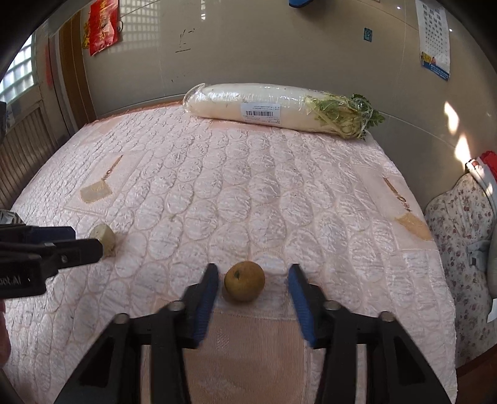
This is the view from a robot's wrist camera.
Of the small round brownish fruit at (244, 281) and the pink quilted cover at (248, 192), the more distant from the viewpoint is the pink quilted cover.
The photo places the long white radish at (279, 107) at a depth of 0.23 m.
